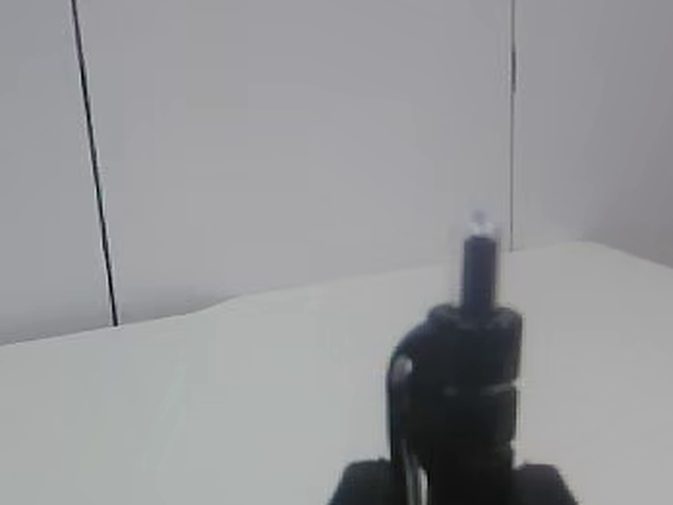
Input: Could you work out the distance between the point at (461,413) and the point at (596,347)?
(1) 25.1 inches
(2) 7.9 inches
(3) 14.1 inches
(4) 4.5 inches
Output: 1
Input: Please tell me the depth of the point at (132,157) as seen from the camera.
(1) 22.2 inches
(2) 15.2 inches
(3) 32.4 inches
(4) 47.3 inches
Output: 3
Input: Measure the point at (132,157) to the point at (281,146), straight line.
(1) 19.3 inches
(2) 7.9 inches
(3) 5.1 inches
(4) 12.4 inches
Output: 3
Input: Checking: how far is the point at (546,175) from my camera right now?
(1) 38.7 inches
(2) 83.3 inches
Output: 1
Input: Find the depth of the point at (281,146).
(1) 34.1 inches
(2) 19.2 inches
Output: 1
